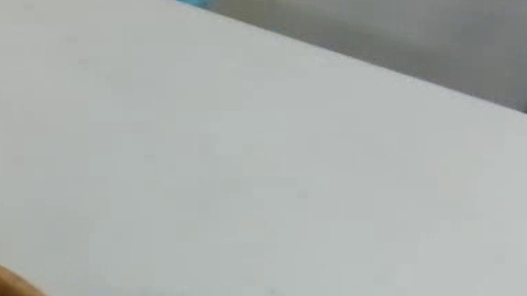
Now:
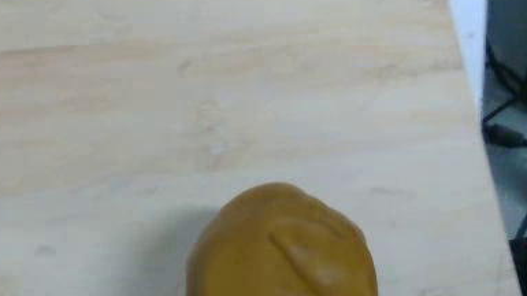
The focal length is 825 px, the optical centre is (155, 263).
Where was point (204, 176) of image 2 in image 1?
out of view
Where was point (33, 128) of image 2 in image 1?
out of view
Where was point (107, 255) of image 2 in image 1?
out of view
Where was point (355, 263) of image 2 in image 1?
out of view
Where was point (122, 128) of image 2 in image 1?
out of view
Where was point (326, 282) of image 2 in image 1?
out of view
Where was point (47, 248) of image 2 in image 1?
out of view
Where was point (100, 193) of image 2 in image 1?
out of view
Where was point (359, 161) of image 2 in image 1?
out of view
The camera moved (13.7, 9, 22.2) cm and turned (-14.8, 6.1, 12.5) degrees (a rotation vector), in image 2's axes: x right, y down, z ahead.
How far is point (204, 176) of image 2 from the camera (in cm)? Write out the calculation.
Match in image 1: out of view, so can't triangulate
Estimated depth ~ 26.8 cm
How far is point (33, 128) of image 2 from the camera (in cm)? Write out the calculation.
Match in image 1: out of view, so can't triangulate
Estimated depth ~ 26.6 cm
